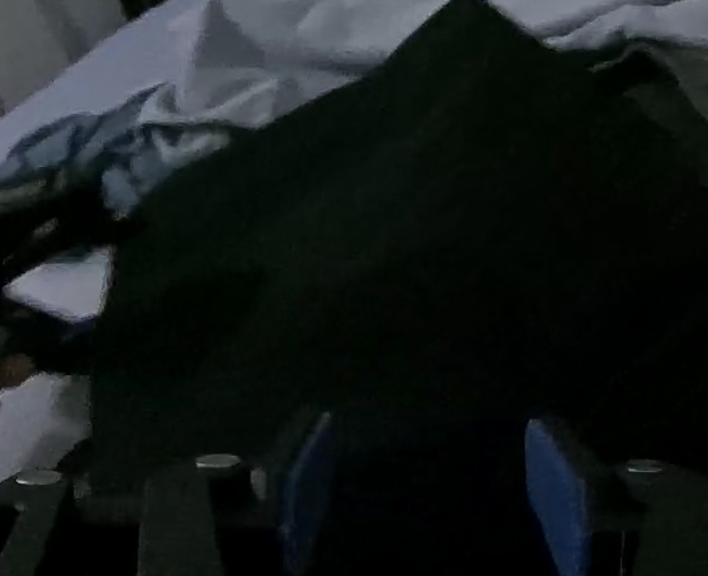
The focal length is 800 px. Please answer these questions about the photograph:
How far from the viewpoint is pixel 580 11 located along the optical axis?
1.450 ft

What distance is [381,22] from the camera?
1.767 ft

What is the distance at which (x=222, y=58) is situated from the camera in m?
0.540

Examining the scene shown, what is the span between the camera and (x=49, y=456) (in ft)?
1.273

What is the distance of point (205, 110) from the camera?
519 millimetres

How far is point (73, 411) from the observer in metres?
0.408

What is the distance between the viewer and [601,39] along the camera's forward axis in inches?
16.21

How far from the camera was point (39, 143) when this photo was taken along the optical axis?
69.0 centimetres
